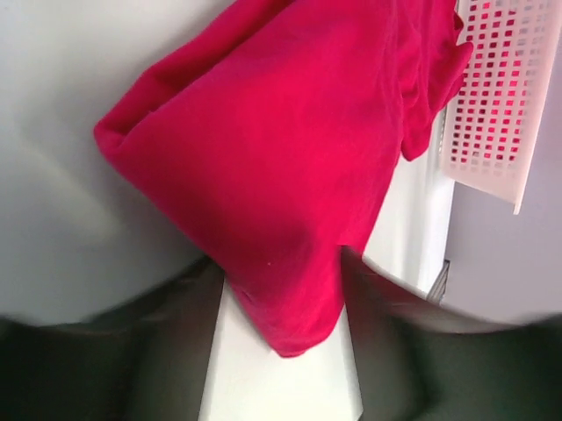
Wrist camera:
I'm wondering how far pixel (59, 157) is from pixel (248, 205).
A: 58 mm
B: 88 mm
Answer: A
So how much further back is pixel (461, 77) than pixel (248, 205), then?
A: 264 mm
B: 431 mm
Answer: A
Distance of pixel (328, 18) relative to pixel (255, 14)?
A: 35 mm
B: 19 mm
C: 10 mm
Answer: A
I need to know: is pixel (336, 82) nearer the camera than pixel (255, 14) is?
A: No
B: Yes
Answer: A
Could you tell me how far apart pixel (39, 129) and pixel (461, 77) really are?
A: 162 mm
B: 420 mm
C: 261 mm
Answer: B
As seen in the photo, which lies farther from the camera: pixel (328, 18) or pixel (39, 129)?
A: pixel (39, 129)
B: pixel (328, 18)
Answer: B
